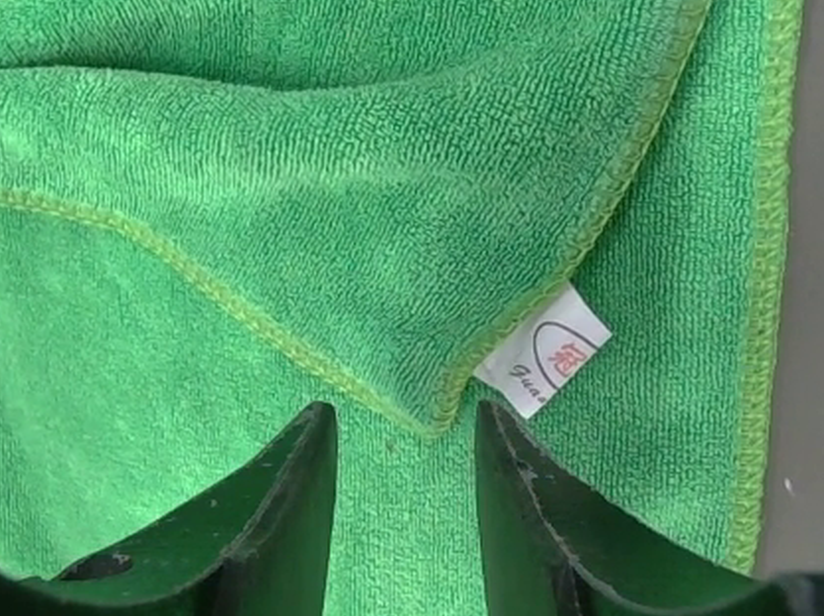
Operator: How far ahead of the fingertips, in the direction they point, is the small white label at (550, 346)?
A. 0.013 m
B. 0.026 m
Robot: A.
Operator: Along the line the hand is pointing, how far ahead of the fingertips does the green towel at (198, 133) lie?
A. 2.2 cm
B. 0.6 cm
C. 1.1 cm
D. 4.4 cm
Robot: D.
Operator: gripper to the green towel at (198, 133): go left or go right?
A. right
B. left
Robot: B.
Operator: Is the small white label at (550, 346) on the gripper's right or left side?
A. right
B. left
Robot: A.
